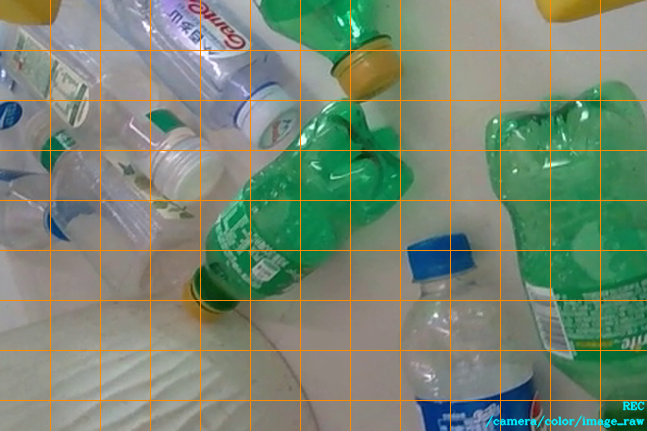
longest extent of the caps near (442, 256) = 3 cm
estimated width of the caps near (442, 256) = 2 cm
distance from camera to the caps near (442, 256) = 27 cm
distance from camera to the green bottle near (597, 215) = 21 cm
